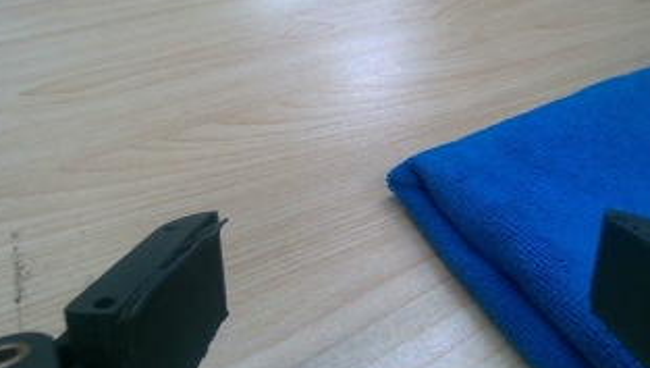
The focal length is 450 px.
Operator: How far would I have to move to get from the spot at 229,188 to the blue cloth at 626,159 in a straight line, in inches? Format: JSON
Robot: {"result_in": 6.2}
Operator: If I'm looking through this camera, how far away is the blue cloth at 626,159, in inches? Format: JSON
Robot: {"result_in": 6.6}
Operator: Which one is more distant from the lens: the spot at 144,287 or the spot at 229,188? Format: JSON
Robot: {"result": "spot at 229,188"}
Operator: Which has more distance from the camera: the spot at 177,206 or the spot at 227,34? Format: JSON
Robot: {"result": "spot at 227,34"}
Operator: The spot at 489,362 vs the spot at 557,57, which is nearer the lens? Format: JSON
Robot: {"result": "spot at 489,362"}
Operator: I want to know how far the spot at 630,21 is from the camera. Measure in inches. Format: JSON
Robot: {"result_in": 10.9}
